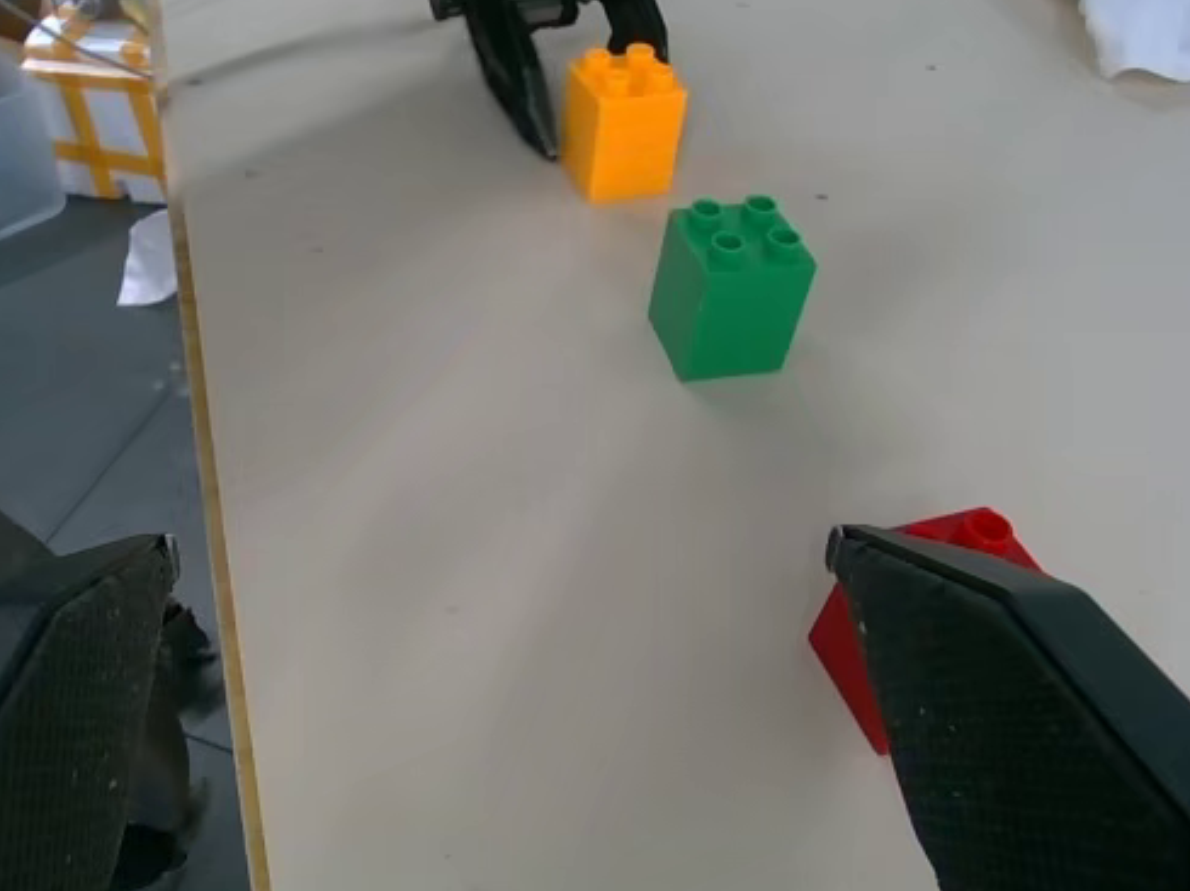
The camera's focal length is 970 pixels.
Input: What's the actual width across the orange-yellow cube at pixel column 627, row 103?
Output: 4.0 cm.
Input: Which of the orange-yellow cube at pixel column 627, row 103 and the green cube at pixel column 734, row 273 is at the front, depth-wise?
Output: The green cube.
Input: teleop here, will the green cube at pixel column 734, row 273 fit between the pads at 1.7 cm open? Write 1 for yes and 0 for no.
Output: 0
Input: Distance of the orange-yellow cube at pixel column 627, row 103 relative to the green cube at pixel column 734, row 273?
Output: 9.3 cm.
